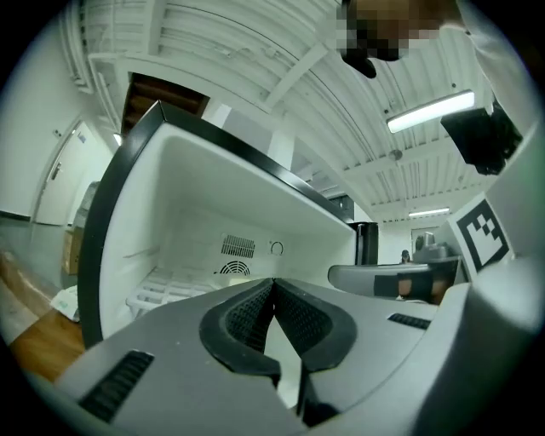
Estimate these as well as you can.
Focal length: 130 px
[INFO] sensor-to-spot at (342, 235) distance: 0.30 m.
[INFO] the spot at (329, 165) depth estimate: 2.11 m.
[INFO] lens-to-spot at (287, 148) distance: 1.47 m.
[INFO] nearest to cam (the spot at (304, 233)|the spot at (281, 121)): The spot at (304, 233).
